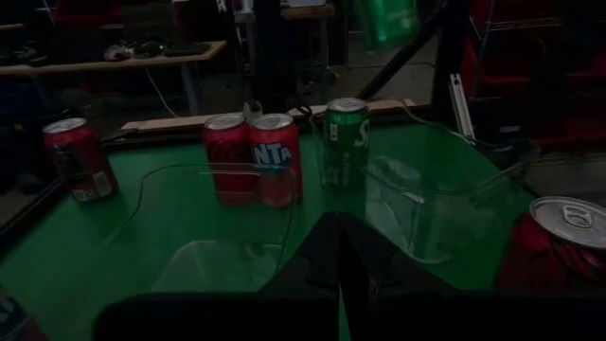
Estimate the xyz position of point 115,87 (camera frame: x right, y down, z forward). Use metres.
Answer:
(-1.878, -0.850, 3.015)

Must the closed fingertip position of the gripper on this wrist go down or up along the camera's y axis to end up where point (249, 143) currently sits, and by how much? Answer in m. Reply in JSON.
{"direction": "up", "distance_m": 0.059}

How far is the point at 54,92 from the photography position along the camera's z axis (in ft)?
8.479

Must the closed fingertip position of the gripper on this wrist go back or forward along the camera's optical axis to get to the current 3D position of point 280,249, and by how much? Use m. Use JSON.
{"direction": "forward", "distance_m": 0.265}

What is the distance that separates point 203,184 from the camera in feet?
1.709

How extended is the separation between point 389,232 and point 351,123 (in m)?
0.155

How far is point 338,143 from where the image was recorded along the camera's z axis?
0.442 m

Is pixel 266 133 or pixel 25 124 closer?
pixel 266 133

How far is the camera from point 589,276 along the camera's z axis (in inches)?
7.46

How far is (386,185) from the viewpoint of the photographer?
483 mm

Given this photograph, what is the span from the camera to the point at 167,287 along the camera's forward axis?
0.336m

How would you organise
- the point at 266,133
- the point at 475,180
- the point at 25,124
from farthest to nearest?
1. the point at 25,124
2. the point at 475,180
3. the point at 266,133

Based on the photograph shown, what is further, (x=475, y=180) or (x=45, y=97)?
(x=45, y=97)

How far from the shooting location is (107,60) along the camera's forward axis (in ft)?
7.124

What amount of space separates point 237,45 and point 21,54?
171.1cm

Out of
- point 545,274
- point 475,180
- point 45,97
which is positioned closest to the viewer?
point 545,274

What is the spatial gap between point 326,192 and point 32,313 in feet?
1.229

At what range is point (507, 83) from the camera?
1414mm

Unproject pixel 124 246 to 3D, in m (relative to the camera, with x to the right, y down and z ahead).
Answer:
(-0.236, 0.096, 0.398)

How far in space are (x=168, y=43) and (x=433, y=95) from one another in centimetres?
244.6

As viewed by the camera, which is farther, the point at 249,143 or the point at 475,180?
the point at 475,180

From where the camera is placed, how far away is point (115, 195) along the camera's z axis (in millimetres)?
507

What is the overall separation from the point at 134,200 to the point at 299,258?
0.502 m

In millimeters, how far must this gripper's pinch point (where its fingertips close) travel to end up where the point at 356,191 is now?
370

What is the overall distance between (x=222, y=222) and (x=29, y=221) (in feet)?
0.977

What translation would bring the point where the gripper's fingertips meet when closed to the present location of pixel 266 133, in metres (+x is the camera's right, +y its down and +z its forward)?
(-0.059, -0.070, 0.280)

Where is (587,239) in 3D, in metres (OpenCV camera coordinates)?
(0.183, 0.043, 0.196)
